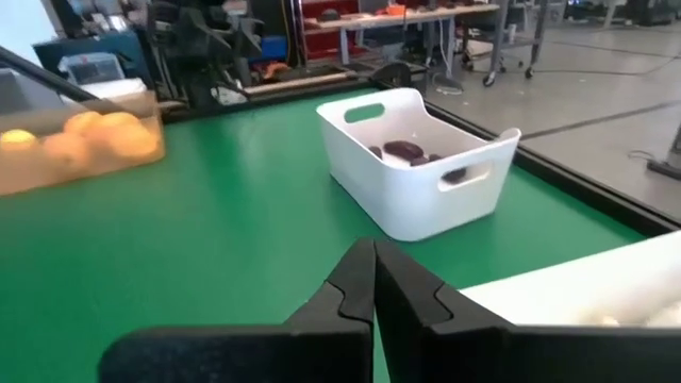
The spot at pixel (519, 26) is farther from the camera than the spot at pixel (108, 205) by 3136mm.
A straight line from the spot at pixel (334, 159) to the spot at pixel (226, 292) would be 188mm long.
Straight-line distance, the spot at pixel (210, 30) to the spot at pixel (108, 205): 264mm.
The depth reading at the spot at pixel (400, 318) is 75mm.
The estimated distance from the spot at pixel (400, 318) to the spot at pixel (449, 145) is 354mm.
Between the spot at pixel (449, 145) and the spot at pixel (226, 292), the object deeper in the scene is the spot at pixel (449, 145).
